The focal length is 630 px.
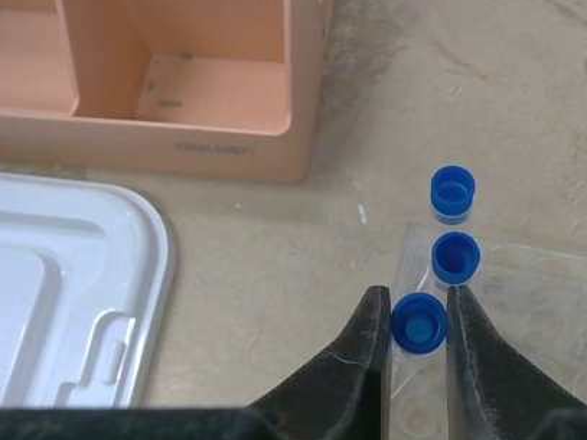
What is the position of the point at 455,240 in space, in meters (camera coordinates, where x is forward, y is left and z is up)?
(0.165, -0.044, -0.005)

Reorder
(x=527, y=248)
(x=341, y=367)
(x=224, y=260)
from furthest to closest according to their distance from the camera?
(x=224, y=260) → (x=527, y=248) → (x=341, y=367)

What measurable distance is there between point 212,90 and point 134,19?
4.2 cm

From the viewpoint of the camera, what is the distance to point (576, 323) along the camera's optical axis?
23.4cm

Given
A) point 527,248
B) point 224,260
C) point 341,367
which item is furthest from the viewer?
point 224,260

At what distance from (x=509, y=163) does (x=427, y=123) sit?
0.042 m

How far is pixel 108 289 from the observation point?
0.258m

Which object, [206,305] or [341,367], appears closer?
[341,367]

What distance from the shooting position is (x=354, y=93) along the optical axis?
0.292 metres

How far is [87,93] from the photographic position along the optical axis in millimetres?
263

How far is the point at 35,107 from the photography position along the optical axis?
28.3 centimetres

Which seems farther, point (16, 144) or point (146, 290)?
point (16, 144)

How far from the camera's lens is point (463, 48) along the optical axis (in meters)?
0.292

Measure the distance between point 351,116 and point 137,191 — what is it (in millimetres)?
98

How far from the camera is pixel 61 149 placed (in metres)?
0.281

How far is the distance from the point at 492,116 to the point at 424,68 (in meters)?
0.040

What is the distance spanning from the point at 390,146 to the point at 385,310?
0.164m

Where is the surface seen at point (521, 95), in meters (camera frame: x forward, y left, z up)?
(0.277, -0.105, 0.058)

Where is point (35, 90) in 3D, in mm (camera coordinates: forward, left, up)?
(286, 103, 53)

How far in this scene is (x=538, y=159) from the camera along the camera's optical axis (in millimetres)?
263

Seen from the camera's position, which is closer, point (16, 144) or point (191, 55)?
point (16, 144)

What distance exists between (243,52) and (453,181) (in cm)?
15.6

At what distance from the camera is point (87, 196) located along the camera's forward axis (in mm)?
274
